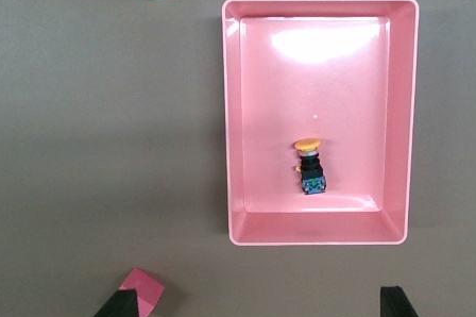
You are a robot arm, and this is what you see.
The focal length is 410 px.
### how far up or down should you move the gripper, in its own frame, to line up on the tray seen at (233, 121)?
0.043 metres up

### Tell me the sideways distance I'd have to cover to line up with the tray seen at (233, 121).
0.060 metres left

